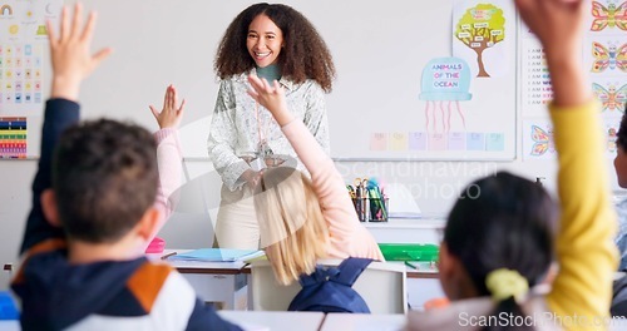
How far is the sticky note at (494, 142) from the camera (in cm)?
462.5
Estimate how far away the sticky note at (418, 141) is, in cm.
466.0
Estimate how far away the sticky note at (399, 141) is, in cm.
466.8
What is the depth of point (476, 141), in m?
4.63
